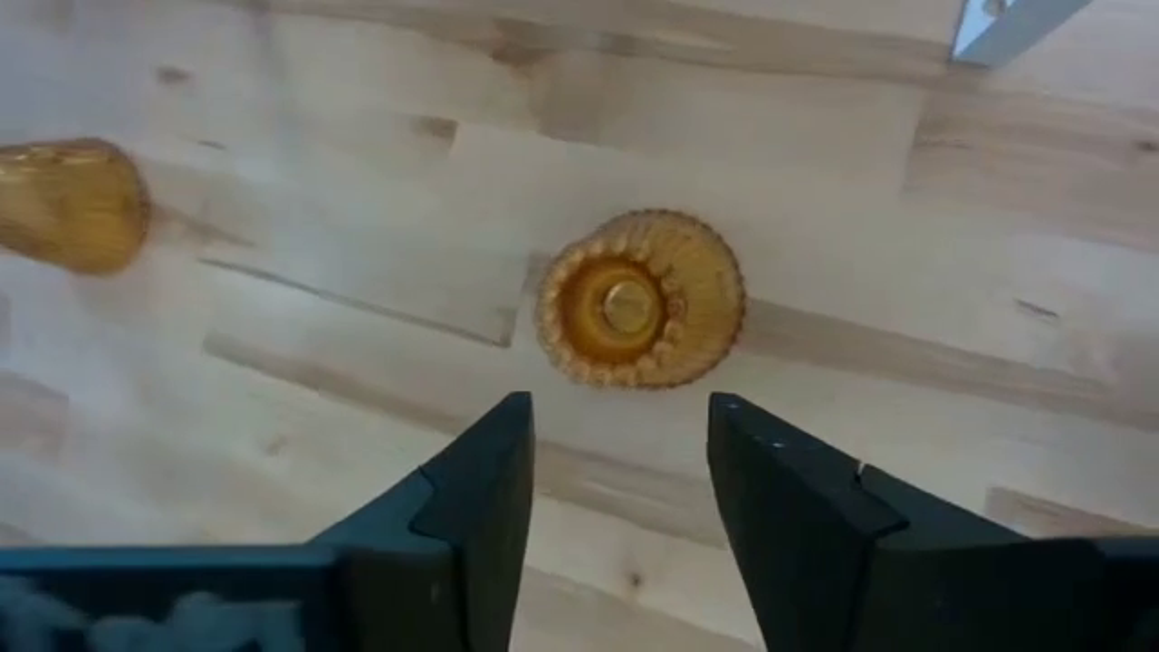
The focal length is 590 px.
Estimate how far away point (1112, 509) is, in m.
0.196
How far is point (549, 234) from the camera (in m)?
0.243
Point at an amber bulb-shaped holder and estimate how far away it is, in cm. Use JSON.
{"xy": [75, 207], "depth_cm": 27.4}
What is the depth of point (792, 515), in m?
0.076
